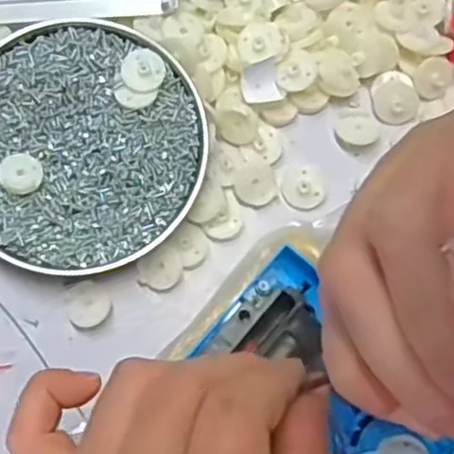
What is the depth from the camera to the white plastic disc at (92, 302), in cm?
34.5
